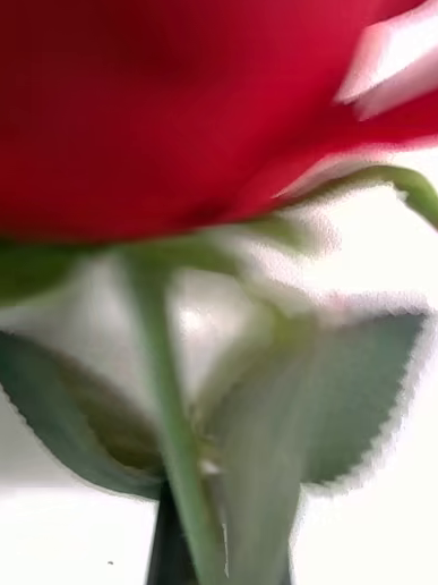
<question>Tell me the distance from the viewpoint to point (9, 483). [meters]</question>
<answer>0.108</answer>
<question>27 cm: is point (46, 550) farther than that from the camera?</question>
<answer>No.</answer>
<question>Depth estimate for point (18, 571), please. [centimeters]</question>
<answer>11.6</answer>
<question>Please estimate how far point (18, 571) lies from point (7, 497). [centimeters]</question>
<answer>2.3</answer>
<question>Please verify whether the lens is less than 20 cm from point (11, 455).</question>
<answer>Yes.</answer>
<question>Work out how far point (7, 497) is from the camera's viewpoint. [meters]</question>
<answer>0.109</answer>
